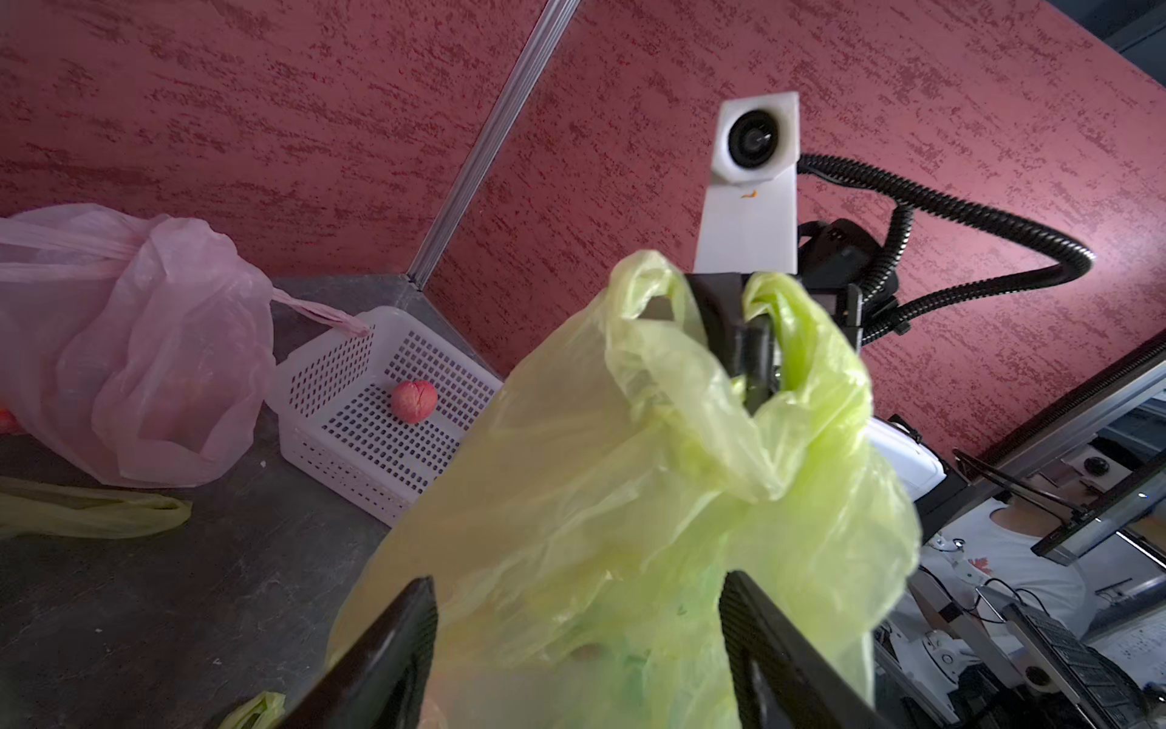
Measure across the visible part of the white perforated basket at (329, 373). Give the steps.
Real size: about 24.9 cm
Edge pixels: (312, 478), (432, 329)
Size in pixels = sqrt((432 - 312)^2 + (478 - 329)^2) = 191 px
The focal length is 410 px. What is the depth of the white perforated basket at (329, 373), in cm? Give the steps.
Distance = focal length * real size / size in pixels = 410 * 24.9 / 191 = 53.5 cm
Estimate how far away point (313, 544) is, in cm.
42.7
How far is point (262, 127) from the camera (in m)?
0.51
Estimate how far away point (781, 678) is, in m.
0.07
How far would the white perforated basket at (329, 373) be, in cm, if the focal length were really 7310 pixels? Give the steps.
Distance = focal length * real size / size in pixels = 7310 * 24.9 / 191 = 953.0 cm
